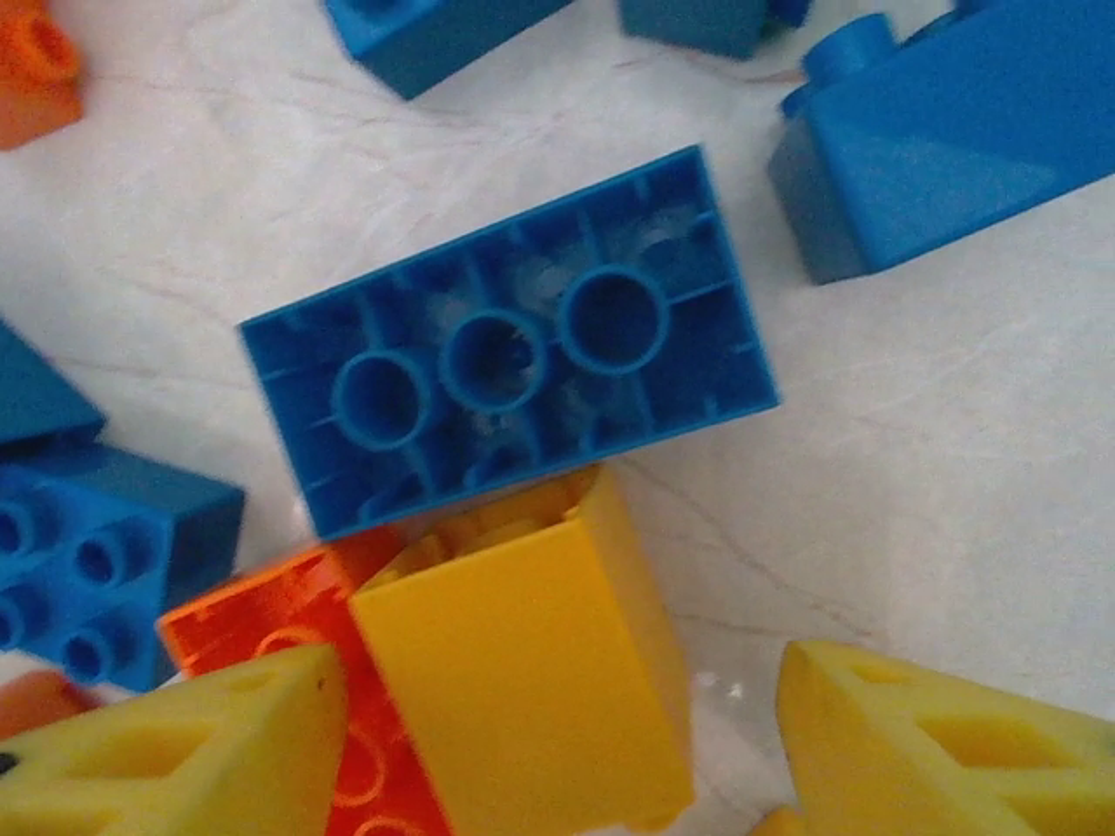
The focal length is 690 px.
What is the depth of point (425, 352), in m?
0.10
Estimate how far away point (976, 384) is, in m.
0.10
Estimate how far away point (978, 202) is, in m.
0.07
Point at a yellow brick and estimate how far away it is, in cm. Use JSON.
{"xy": [523, 671], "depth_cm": 8.3}
